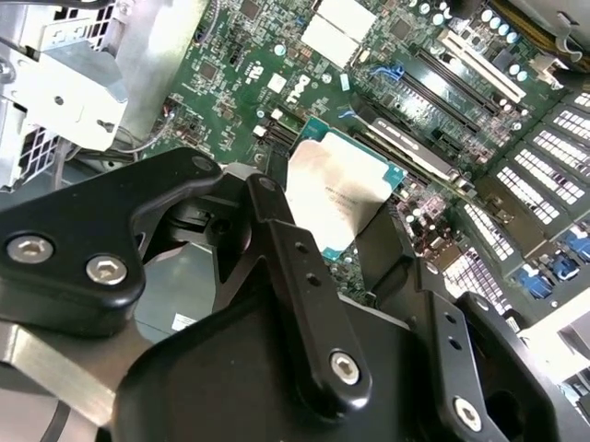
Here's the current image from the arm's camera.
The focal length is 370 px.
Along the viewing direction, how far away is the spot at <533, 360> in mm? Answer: 96 millimeters.
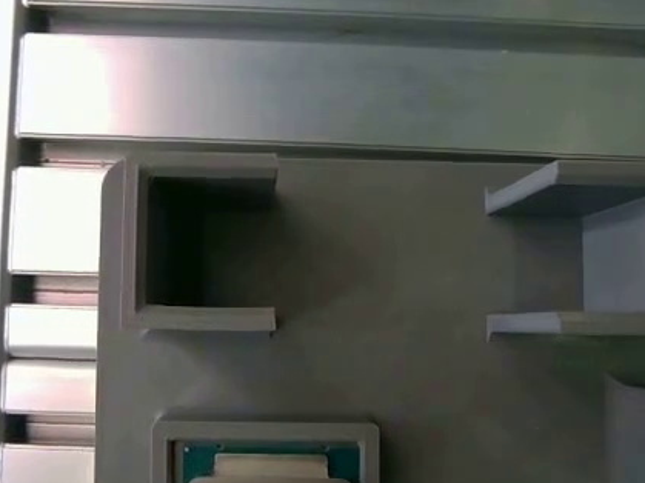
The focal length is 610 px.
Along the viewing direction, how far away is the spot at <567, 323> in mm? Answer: 134 millimeters.
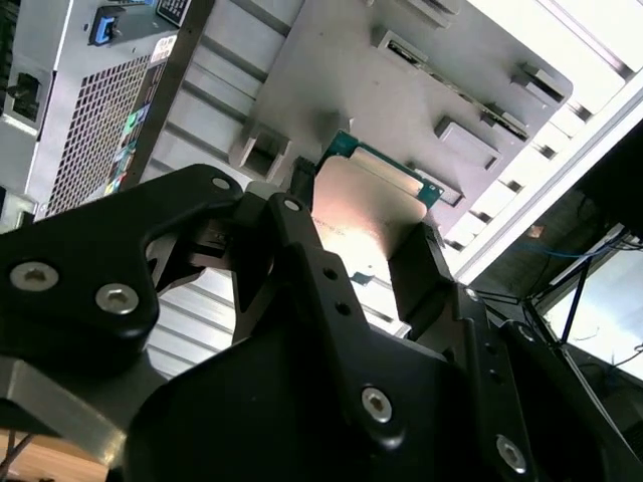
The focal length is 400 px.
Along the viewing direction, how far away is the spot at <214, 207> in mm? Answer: 100 millimeters.
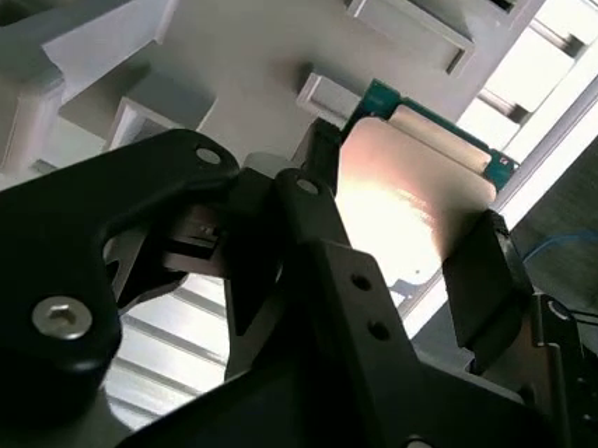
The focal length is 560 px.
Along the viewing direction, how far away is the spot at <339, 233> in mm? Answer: 103 millimeters.
